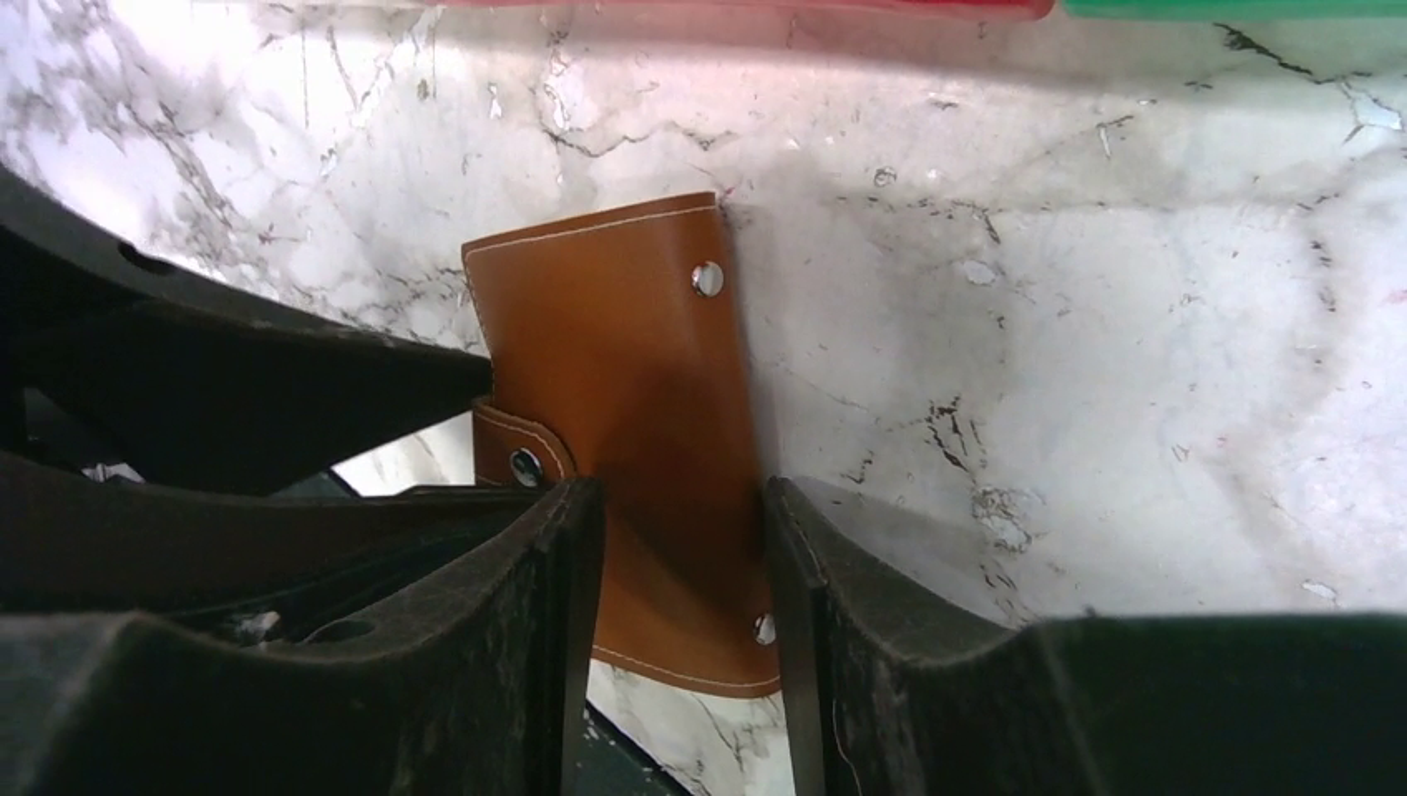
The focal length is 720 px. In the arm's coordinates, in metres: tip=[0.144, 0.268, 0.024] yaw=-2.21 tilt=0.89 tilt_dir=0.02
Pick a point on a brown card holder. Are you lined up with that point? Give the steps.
Brown card holder: at (603, 289)
Spot straight below the gripper: (682, 493)
Offset right in the image ~ -0.017 m
Offset up in the image ~ 0.042 m
Image right, in the arm's axes = (cos(yaw), sin(yaw)) = (cos(-2.21), sin(-2.21)) = (-0.597, -0.803)
Image up, in the arm's axes = (-sin(yaw), cos(yaw)) = (0.803, -0.597)
Move = offset right * image right + offset up * image up = -0.017 * (-0.597, -0.803) + 0.042 * (0.803, -0.597) = (0.044, -0.011) m
Target = tip + move = (0.144, 0.268) + (0.044, -0.011) = (0.188, 0.257) m
Distance to move = sqrt(0.044**2 + (-0.011)**2) = 0.045 m
Lined up (within 0.02 m)? 0.045 >= 0.02, so no
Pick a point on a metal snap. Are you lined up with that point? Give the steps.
Metal snap: at (710, 272)
Spot straight below the gripper: (682, 493)
Offset right in the image ~ 0.004 m
Offset up in the image ~ 0.044 m
Image right, in the arm's axes = (cos(yaw), sin(yaw)) = (cos(-2.21), sin(-2.21)) = (-0.597, -0.803)
Image up, in the arm's axes = (-sin(yaw), cos(yaw)) = (0.803, -0.597)
Move = offset right * image right + offset up * image up = 0.004 * (-0.597, -0.803) + 0.044 * (0.803, -0.597) = (0.033, -0.029) m
Target = tip + move = (0.144, 0.268) + (0.033, -0.029) = (0.177, 0.239) m
Distance to move = sqrt(0.033**2 + (-0.029)**2) = 0.044 m
Lined up (within 0.02 m)? 0.044 >= 0.02, so no
